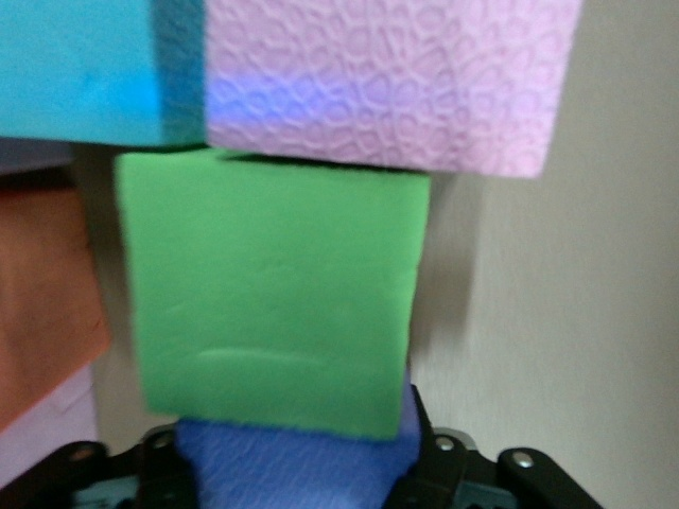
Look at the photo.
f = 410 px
If a robot asked for the rightmost of the purple block @ (297, 468) and the blue block @ (74, 64) picked the purple block @ (297, 468), did it make a mistake? Answer: No.
If you counted objects on each side of the photo's vertical midline, which side's count, left or right, would leave out the orange block @ (42, 286)? Answer: Right.
To drag a cursor across this photo from the purple block @ (297, 468) to the orange block @ (42, 286), which way would you move the mouse, left or right? Answer: Left.
To move the blue block @ (74, 64) toward the frame edge it is already nearest, should the wrist yaw right or left? Answer: Right.
